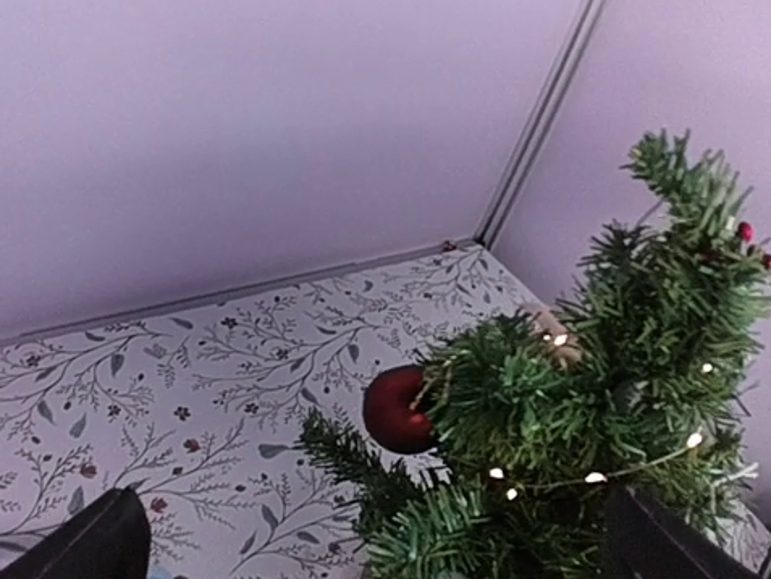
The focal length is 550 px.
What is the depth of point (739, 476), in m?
0.173
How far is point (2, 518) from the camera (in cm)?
36.5
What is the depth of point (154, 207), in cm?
55.9
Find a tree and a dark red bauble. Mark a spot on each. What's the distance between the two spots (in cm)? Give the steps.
Tree: at (542, 429), depth ≈ 21.5 cm
Dark red bauble: at (398, 426), depth ≈ 25.9 cm
Difference across the image ≈ 5.9 cm
Depth difference = 25.9 − 21.5 = 4.4 cm
Straight-line distance = √(difference across the image² + depth difference²) = √(5.9² + 4.4²) = 7.4 cm
